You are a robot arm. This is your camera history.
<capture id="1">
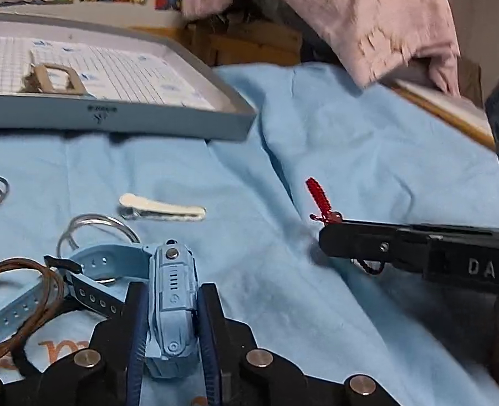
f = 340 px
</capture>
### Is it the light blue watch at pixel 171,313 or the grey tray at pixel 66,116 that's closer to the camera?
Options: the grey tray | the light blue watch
the light blue watch

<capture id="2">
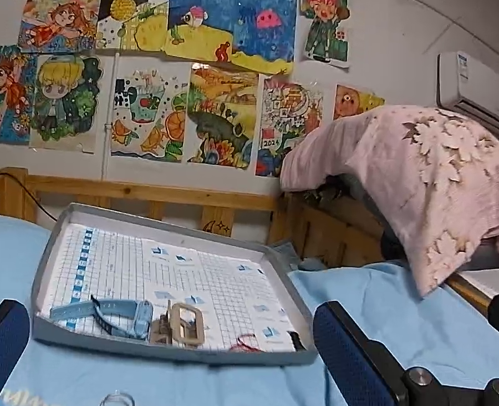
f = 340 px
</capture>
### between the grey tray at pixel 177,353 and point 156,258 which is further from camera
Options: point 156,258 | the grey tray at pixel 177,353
point 156,258

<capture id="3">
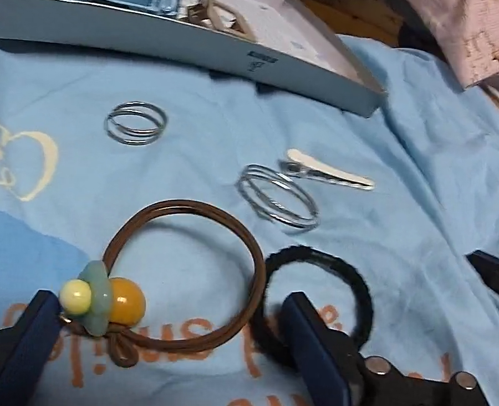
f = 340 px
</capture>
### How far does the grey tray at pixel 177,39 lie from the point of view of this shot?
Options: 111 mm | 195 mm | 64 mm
195 mm

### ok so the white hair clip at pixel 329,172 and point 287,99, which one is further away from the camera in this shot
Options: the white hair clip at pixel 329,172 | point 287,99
point 287,99

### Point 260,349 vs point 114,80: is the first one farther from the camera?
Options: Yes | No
No

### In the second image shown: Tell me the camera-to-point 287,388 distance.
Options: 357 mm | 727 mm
357 mm

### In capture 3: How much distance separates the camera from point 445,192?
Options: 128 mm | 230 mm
230 mm

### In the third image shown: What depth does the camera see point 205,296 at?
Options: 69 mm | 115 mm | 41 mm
115 mm

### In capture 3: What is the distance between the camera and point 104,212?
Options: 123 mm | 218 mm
123 mm

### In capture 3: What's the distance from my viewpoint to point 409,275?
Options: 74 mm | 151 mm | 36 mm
151 mm

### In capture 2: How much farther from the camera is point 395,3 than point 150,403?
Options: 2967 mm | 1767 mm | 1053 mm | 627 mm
1053 mm

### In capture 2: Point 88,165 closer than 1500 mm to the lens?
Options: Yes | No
Yes

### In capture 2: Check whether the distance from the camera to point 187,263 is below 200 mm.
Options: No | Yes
No

